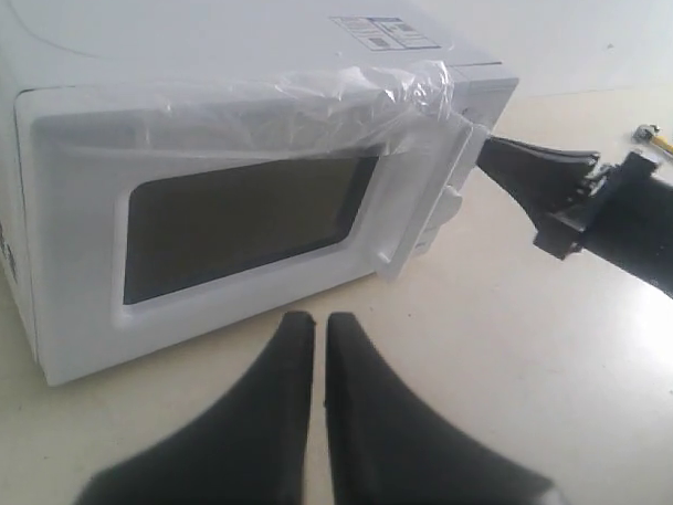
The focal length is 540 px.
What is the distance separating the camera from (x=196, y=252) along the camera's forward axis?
40.2cm

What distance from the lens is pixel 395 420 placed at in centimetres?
7.1

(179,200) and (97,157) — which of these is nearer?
(97,157)

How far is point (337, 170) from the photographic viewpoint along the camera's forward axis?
405 mm

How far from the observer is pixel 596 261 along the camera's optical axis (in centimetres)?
79.5

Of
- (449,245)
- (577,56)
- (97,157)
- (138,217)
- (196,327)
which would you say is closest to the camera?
(97,157)

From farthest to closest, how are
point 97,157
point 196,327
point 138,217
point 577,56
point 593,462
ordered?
point 577,56 → point 593,462 → point 196,327 → point 138,217 → point 97,157

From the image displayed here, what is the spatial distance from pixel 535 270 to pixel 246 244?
1.518 ft

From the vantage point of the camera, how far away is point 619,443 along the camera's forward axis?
1.853ft

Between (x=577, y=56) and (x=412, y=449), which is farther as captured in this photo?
(x=577, y=56)

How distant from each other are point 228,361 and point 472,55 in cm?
36.1

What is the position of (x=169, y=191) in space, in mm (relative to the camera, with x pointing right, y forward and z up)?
(-105, 339, 38)

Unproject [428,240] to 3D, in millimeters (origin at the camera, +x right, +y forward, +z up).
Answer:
(105, 625, 14)

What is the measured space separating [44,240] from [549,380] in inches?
20.10

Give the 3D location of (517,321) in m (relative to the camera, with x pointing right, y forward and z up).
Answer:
(0.215, 0.658, -0.081)

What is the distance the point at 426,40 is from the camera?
19.78 inches

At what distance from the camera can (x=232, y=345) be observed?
0.507m

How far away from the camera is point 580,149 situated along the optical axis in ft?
3.460

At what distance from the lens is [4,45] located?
0.309 metres

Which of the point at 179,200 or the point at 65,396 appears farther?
the point at 65,396

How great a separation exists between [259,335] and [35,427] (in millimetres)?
193

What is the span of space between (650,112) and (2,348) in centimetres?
141.3

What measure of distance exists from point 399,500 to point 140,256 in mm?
354
